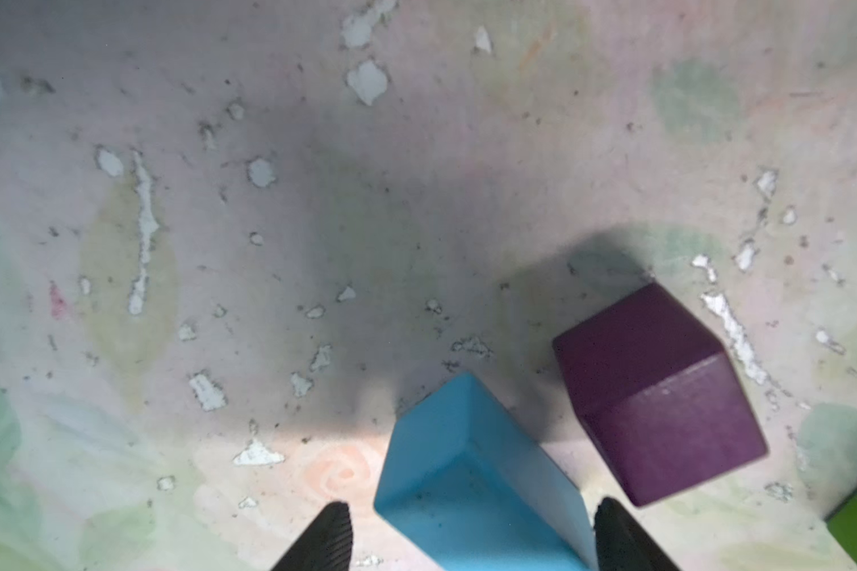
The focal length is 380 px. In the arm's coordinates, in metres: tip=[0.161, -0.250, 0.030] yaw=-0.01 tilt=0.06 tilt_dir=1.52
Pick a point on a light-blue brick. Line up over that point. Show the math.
Light-blue brick: at (490, 526)
Where the gripper would land: (474, 498)
Gap right in the picture: about 0.003 m
Gap up in the picture: about 0.003 m
Picture right, in the arm's axes = (cos(yaw), sin(yaw)) = (cos(-0.01), sin(-0.01)) = (1.000, -0.010)
Picture up, in the arm's axes = (-sin(yaw), cos(yaw)) = (0.010, 1.000)
Move = gap right * picture right + gap up * picture up = 0.003 * (1.000, -0.010) + 0.003 * (0.010, 1.000) = (0.003, 0.003) m
Goal = tip + move = (0.161, -0.250) + (0.003, 0.003) = (0.164, -0.247) m
Distance to move = sqrt(0.003^2 + 0.003^2) = 0.004 m
Lined up before the move (within 0.02 m)? 0.004 < 0.02, so yes
